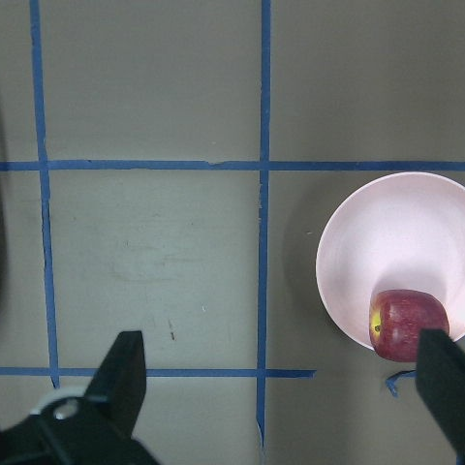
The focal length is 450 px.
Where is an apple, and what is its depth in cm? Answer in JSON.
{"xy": [401, 312], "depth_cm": 43.9}
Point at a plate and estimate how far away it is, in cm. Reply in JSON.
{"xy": [415, 232], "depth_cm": 49.7}
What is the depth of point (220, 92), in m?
0.48
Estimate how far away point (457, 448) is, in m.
0.12
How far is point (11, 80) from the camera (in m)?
0.48
